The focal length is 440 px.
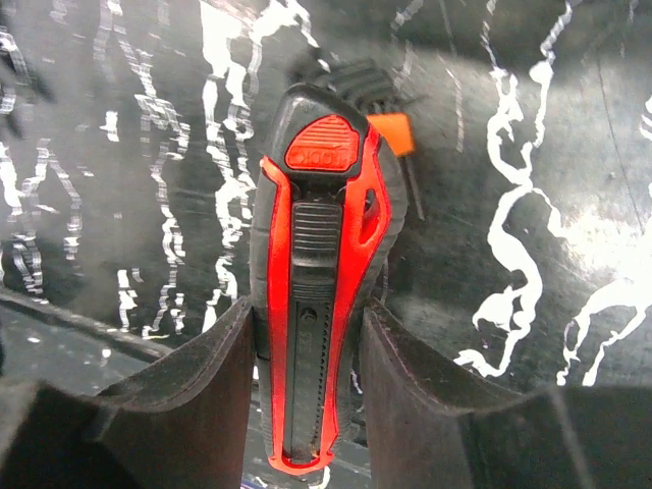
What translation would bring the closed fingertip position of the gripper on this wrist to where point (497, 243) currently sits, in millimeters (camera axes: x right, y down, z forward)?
(84, -19, 39)

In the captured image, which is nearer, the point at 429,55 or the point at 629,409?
the point at 629,409

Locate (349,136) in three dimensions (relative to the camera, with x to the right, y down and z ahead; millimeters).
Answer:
(6, -26, 106)

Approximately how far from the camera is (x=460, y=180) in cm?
18.6

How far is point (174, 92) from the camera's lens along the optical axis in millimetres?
222

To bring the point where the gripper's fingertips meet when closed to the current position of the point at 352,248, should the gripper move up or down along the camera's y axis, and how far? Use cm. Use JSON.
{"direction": "up", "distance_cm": 1.8}

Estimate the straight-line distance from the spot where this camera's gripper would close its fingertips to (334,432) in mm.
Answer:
53

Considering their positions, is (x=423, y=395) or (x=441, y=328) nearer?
(x=423, y=395)

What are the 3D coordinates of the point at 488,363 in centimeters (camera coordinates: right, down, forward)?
(7.4, 5.5, 20.4)

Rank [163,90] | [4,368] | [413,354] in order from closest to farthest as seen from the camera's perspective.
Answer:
[413,354], [163,90], [4,368]

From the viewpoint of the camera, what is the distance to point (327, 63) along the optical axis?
0.628 feet

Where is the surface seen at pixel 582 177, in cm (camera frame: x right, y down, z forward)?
(9.7, -2.5, 17.0)

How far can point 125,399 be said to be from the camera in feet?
0.207

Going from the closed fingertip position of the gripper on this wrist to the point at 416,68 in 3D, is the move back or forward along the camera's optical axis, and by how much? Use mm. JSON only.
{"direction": "forward", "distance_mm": 31}

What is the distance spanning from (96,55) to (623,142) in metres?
0.250

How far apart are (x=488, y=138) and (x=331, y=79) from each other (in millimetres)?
68

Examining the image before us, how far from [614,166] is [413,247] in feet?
0.269

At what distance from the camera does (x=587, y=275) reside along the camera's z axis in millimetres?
179

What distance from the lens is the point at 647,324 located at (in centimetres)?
17.6

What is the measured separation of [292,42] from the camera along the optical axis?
0.637 ft

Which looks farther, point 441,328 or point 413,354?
point 441,328

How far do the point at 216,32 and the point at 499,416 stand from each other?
0.692ft

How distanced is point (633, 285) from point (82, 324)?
1.046 ft

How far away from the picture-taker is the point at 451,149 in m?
0.184

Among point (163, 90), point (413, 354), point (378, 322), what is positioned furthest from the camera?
point (163, 90)

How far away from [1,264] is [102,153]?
0.142 m

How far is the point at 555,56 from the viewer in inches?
6.39
